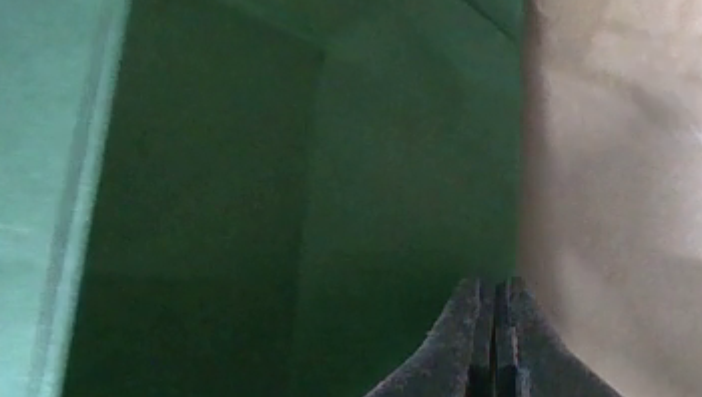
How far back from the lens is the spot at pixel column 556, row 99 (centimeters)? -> 16.1 cm
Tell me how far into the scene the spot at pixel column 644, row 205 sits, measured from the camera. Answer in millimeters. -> 149 mm
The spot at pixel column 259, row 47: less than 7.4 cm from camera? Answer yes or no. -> No
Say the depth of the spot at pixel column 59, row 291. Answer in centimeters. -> 11.2 cm
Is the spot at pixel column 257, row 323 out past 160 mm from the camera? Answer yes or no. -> No
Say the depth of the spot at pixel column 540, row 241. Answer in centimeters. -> 16.6 cm
